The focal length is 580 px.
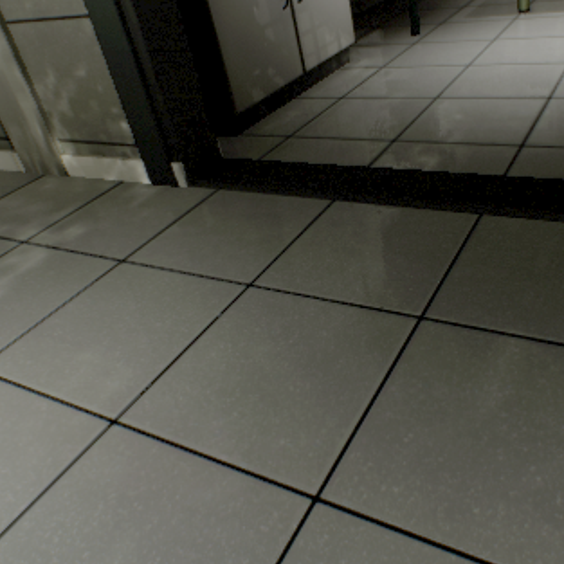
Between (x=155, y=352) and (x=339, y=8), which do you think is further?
(x=339, y=8)

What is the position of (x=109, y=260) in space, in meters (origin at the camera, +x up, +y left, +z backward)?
(0.08, 0.54, -1.91)

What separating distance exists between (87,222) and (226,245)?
0.66m

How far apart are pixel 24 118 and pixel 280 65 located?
1.16 m

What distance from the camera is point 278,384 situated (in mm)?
1265

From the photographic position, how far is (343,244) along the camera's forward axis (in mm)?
1674

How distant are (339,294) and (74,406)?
660 millimetres

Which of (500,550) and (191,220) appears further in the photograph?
(191,220)

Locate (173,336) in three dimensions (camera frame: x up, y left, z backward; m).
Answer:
(-0.13, 0.26, -1.50)

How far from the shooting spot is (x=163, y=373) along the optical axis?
139 centimetres

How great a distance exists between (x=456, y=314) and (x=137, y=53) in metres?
1.45

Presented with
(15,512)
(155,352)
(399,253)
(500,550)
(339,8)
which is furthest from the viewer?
(339,8)

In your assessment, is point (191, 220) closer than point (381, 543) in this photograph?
No

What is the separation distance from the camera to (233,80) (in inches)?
98.2

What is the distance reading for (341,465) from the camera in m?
1.06

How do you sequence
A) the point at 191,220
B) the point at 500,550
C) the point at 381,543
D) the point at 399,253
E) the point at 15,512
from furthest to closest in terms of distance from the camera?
the point at 191,220, the point at 399,253, the point at 15,512, the point at 381,543, the point at 500,550

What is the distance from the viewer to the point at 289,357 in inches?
52.3

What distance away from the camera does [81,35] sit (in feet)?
6.97

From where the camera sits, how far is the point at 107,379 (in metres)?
1.42

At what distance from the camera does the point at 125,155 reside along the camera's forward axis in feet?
7.86

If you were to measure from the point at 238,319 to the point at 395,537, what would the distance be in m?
0.70

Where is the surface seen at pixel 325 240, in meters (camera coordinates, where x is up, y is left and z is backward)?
(0.13, -0.14, -1.71)

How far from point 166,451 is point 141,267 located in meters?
0.76
